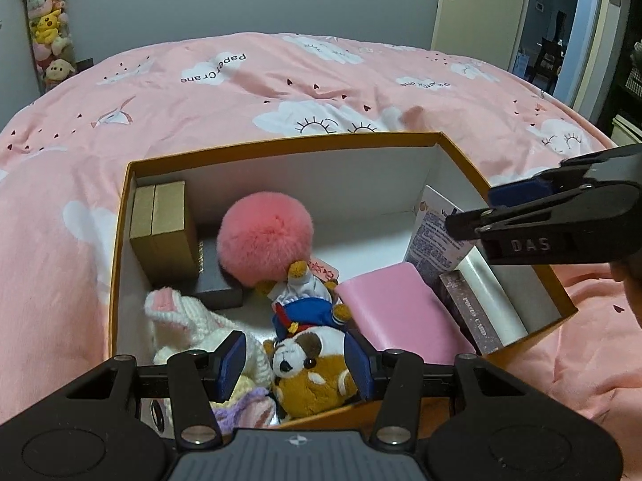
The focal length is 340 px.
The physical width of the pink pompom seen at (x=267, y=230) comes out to 8 cm.
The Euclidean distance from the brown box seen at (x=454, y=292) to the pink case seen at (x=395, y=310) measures 5 cm.
